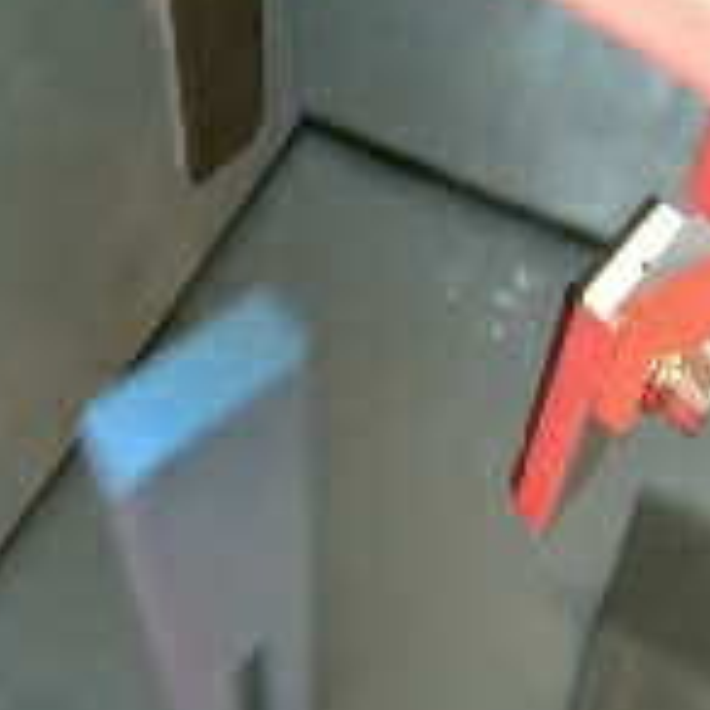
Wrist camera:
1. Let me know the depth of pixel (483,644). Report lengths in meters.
0.274 meters.
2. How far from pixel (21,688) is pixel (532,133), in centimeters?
29.6 centimeters.
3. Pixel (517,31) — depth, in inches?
15.3 inches.
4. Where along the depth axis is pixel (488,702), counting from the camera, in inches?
10.3 inches.
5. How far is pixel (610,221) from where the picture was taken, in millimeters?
374 millimeters.
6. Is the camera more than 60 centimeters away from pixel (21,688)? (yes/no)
No.
